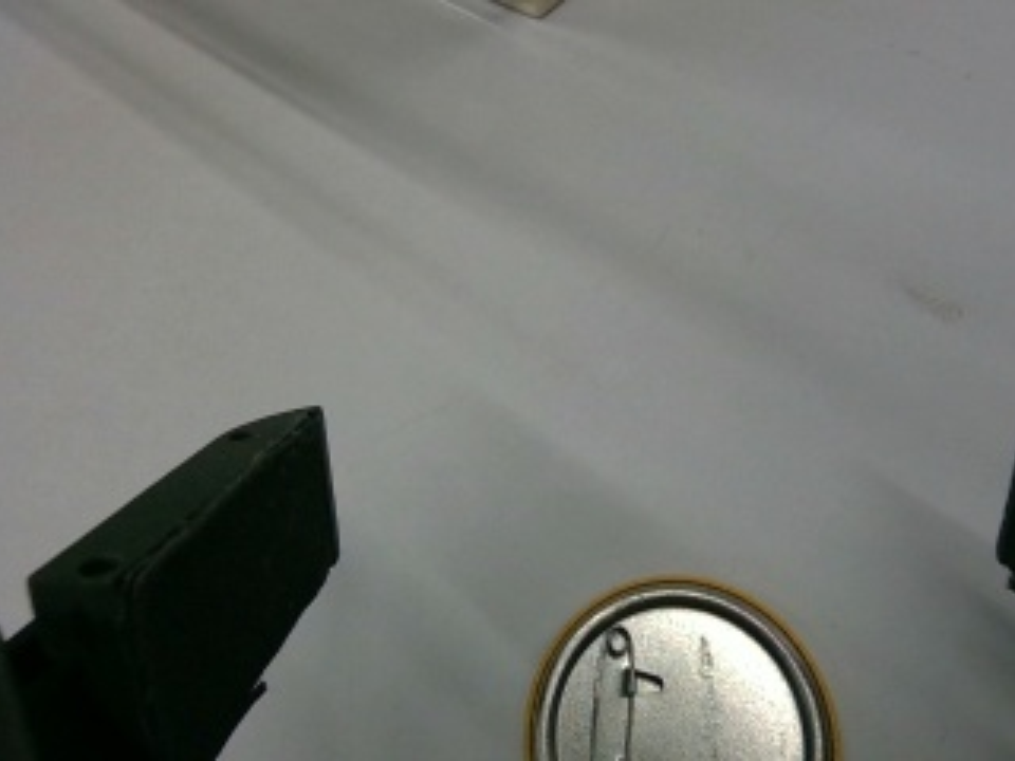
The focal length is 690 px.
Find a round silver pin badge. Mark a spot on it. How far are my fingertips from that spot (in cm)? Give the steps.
Where the fingertips would meet: at (656, 420), depth ~ 11.2 cm
Round silver pin badge: at (683, 673), depth ~ 10.1 cm
Forward = object depth - fingertip depth = 10.1 - 11.2 = -1.1 cm
Right of the fingertips ~ 0.3 cm
Down from the fingertips ~ 3.7 cm
Straight-line distance = sqrt(forward**2 + right**2 + down**2) = sqrt((-1.1)**2 + 0.3**2 + 3.7**2) = 3.9 cm
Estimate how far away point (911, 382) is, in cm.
12.3
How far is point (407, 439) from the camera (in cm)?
12.7
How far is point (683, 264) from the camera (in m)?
0.140
